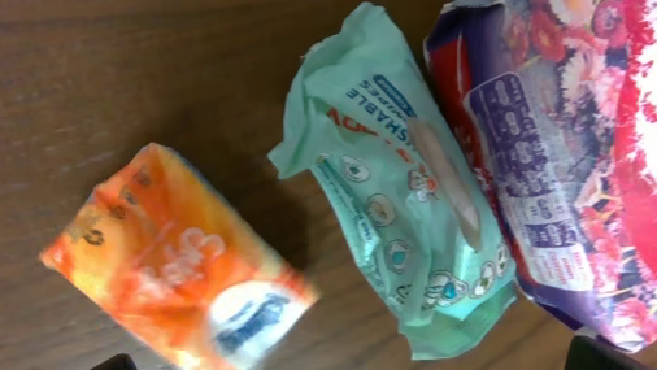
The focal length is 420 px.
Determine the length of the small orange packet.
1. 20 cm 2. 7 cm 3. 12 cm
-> 2
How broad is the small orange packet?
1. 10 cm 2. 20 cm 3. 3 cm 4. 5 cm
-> 4
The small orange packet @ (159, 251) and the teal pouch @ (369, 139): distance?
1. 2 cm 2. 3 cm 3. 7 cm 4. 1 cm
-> 3
